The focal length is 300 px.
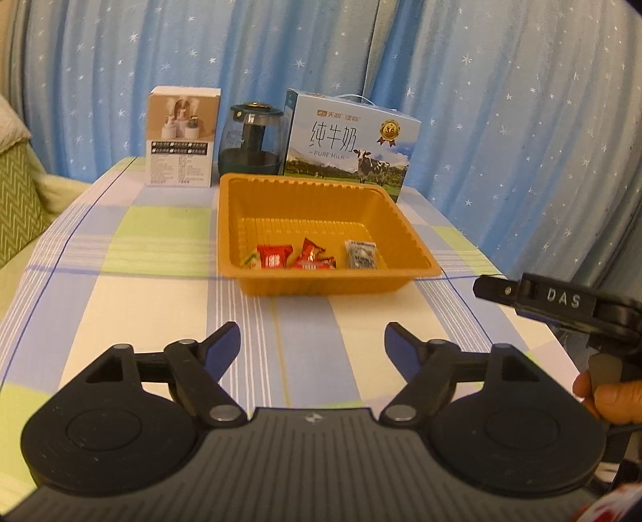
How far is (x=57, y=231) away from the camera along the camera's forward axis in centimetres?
34.1

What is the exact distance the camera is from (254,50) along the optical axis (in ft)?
2.20

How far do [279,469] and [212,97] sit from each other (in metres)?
0.55

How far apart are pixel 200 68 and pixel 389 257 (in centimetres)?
74.1

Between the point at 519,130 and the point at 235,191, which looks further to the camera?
the point at 519,130

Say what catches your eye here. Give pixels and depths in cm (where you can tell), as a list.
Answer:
- small upright cardboard box (181, 137): 48.2 cm
- checked tablecloth (141, 305): 29.2 cm
- yellow-green sweet (250, 261)
- clear flat snack packet (361, 254)
- dark green rounded glass jar (251, 141)
- blue milk carton (349, 145): 57.3 cm

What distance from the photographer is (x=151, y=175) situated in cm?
50.4

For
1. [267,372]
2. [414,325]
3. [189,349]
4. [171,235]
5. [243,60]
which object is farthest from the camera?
[243,60]

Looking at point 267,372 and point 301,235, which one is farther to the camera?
point 301,235

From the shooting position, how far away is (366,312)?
366mm

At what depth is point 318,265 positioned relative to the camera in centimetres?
38.4

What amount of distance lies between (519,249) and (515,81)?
65.8 centimetres

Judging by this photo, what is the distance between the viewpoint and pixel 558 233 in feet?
2.82

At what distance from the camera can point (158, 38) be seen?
0.64 meters

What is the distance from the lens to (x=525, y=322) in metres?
0.40

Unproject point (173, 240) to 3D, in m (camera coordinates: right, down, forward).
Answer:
(-0.200, -0.020, 0.396)

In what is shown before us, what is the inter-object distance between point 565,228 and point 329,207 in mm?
998

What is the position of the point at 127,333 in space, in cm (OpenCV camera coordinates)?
(-19.2, 8.2, 25.8)
